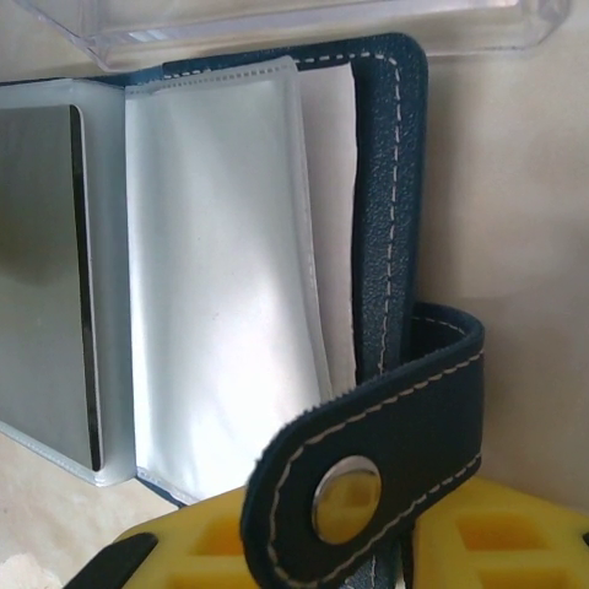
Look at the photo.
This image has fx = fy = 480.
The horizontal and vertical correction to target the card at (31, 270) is 8.4 cm left and 2.7 cm up.
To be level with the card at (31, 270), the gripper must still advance 4.2 cm.
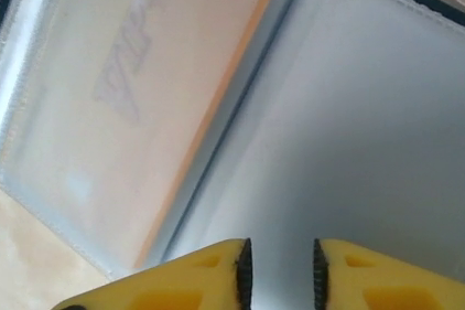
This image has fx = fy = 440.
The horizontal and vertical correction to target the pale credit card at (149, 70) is 3.6 cm left and 2.8 cm up.
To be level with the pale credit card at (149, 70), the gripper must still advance 3.9 cm.
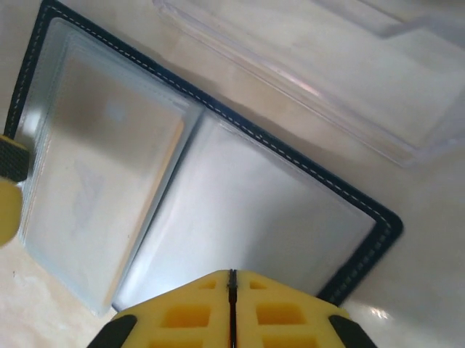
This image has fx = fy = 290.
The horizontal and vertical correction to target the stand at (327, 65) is 2.9 cm right and 6.5 cm up.
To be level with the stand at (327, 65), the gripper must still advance 2.8 cm.
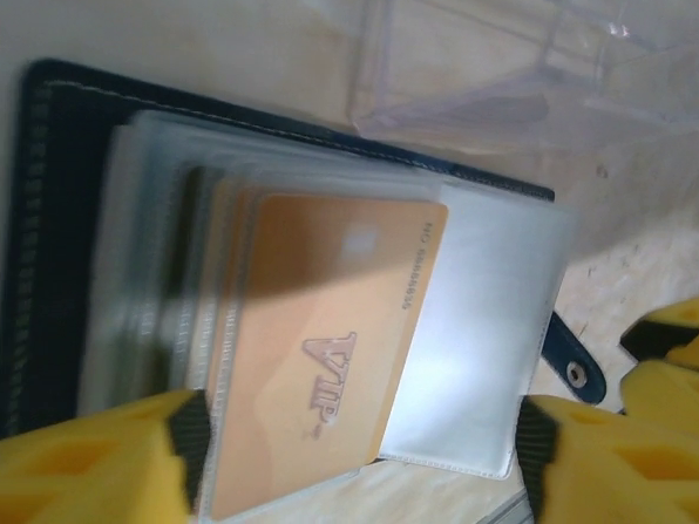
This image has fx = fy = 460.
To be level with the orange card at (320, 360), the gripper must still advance 2.2 cm.
